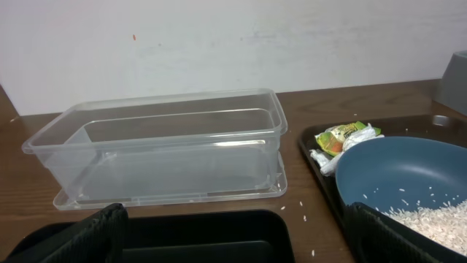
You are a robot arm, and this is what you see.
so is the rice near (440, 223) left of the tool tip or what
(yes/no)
No
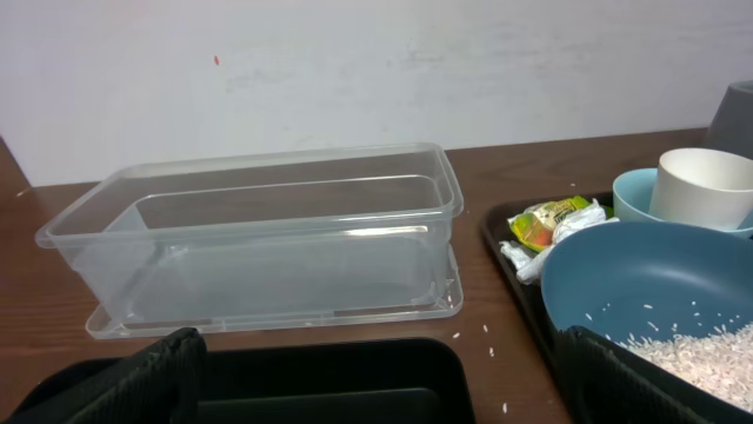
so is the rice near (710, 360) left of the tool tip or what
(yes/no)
No
